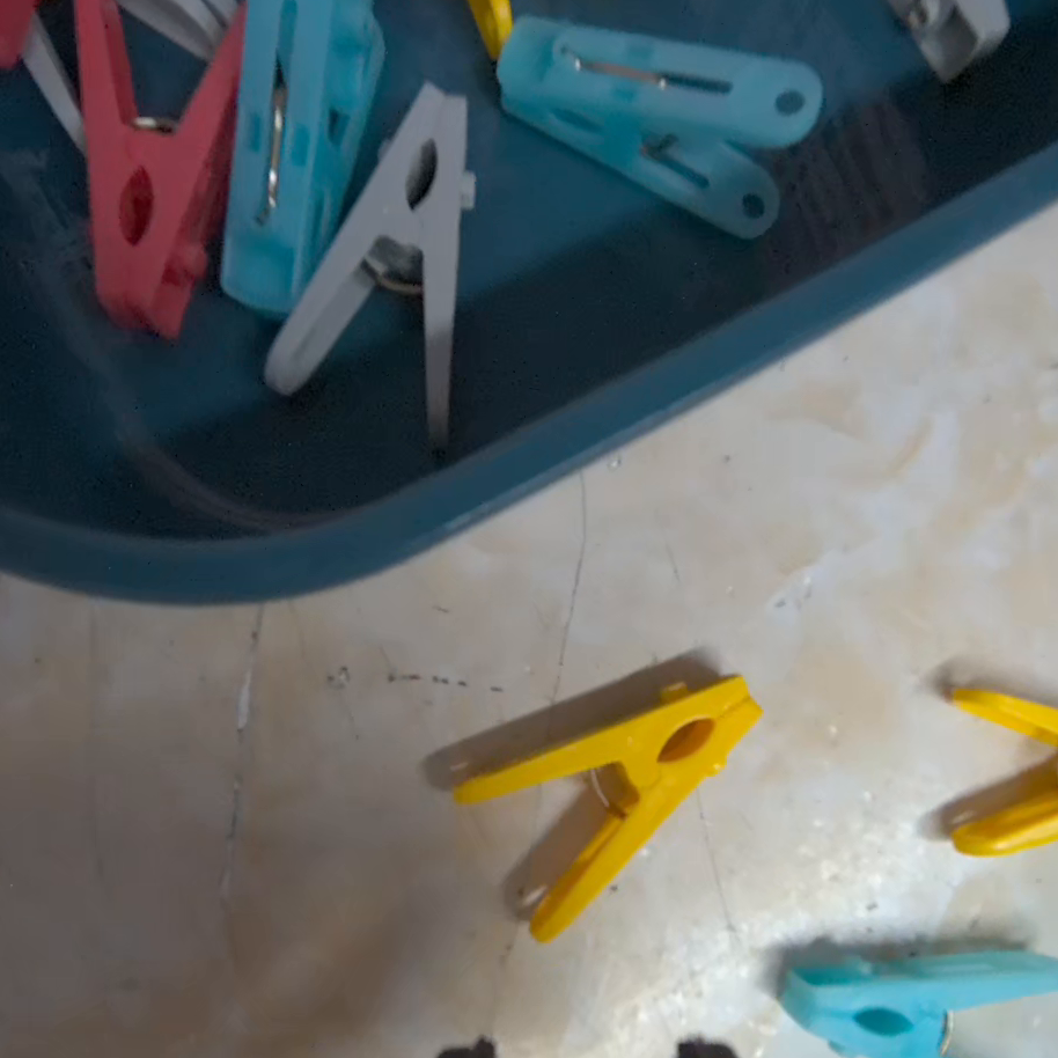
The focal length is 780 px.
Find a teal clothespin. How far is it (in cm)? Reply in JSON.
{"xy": [655, 107], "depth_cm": 13.1}
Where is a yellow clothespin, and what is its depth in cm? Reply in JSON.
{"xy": [655, 752], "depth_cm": 13.8}
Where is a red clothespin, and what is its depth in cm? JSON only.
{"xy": [154, 169], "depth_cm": 12.5}
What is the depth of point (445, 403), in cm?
13.5
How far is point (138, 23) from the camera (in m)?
0.133
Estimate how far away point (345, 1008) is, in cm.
13.9
